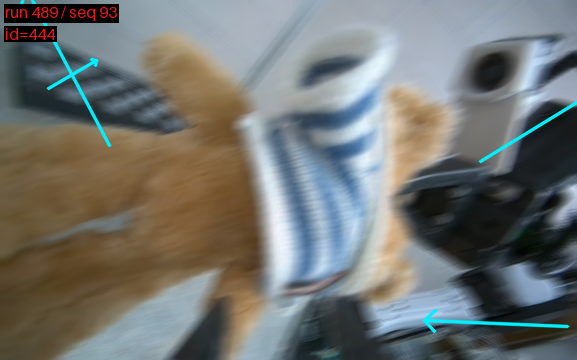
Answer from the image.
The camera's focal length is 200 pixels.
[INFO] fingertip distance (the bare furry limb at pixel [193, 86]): 10.8 centimetres
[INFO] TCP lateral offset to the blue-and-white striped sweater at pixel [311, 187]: right: 1.4 centimetres
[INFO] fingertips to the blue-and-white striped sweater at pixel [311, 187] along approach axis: 0.8 centimetres
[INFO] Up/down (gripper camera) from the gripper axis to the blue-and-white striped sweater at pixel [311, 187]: up
